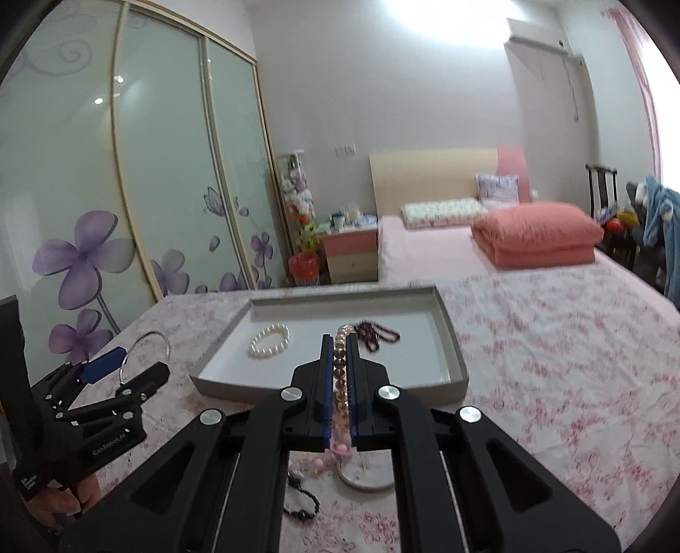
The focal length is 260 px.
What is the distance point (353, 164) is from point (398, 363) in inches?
85.28

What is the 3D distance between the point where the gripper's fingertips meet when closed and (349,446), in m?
0.141

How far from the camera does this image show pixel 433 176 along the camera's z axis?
6.700ft

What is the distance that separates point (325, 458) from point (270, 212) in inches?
86.21

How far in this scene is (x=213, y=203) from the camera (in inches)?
57.01

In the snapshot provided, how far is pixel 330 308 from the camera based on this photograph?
0.433m

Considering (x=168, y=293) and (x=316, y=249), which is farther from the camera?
(x=316, y=249)

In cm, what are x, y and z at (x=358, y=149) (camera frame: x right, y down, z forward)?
(16.7, -111.0, 211.4)

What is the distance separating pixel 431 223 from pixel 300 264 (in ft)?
3.575

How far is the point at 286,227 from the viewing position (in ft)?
8.145

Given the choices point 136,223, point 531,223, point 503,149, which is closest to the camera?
point 136,223

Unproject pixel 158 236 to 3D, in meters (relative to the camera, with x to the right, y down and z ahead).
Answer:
(-0.845, -0.185, 1.003)

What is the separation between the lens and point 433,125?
1.913m

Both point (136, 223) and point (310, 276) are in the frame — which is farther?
point (310, 276)

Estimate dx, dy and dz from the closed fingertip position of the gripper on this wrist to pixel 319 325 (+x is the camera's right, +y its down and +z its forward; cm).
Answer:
(-3.3, 4.2, 28.0)

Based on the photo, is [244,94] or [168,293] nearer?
[168,293]

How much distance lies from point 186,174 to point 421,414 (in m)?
1.548

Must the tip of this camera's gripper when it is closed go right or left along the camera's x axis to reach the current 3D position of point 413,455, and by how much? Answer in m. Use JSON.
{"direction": "right", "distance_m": 0.017}

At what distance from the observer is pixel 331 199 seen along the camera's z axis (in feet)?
7.643

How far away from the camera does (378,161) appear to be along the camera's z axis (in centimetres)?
208.5

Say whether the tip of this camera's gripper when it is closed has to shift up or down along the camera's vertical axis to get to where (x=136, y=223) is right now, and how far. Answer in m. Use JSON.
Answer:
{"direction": "up", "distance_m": 0.250}

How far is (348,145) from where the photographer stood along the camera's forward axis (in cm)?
211.0

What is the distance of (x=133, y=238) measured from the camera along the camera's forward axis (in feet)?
2.681

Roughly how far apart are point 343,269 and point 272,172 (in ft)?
3.634

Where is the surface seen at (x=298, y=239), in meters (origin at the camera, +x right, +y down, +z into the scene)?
(-0.371, -0.330, 2.327)

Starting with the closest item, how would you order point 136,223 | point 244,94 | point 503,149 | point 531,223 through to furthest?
1. point 136,223
2. point 531,223
3. point 244,94
4. point 503,149

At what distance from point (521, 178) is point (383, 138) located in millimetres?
1328
